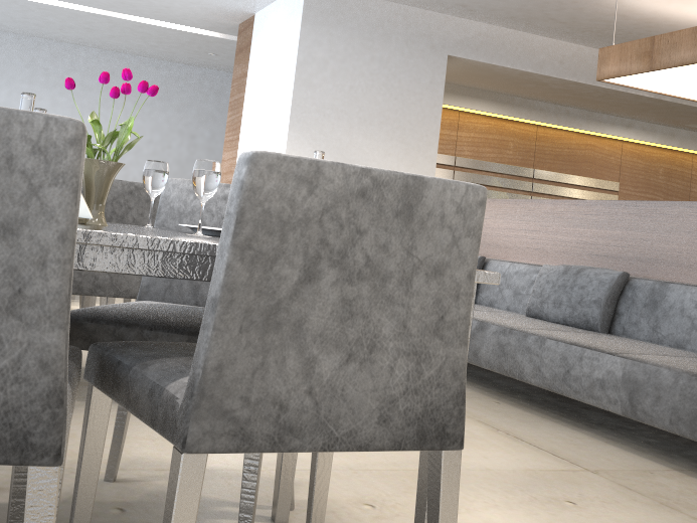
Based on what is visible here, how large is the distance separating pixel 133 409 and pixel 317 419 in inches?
10.8

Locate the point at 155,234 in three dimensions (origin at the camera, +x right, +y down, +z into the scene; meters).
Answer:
(-0.29, -0.04, 1.33)

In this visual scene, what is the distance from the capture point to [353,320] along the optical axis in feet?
3.94

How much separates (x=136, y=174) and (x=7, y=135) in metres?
9.87

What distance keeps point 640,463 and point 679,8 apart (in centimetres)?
400

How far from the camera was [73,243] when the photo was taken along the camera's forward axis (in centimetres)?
98

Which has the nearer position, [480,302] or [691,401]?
[691,401]

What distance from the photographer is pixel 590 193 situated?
359 inches

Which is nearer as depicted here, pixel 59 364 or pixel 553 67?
pixel 59 364

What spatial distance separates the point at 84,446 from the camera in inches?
58.3

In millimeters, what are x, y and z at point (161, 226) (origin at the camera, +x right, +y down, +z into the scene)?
(-464, -87, 2210)

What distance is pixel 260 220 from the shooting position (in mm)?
1111

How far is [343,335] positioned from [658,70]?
4.86 meters

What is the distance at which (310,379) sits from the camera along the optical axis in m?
1.18

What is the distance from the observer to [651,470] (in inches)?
122

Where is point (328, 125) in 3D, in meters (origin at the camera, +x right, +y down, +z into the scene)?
(-0.15, -1.02, 6.58)

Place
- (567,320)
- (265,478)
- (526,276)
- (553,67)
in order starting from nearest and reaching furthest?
1. (265,478)
2. (567,320)
3. (526,276)
4. (553,67)

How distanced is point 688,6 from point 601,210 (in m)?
2.17

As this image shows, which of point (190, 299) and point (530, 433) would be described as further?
point (530, 433)

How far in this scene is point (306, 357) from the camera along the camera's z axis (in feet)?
3.86

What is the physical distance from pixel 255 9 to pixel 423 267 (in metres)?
6.65

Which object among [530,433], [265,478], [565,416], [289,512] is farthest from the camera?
[565,416]

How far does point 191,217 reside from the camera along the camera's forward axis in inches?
86.6
